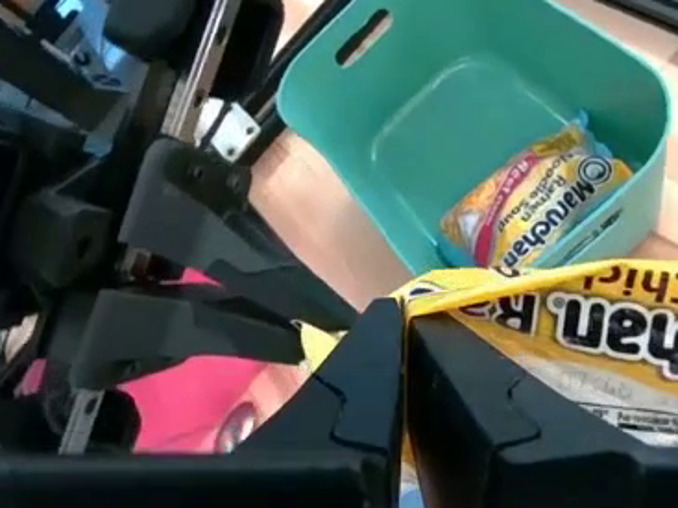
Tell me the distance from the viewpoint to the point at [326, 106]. 51.2 centimeters
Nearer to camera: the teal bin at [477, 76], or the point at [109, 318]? the point at [109, 318]
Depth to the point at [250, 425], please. 52.4 centimeters
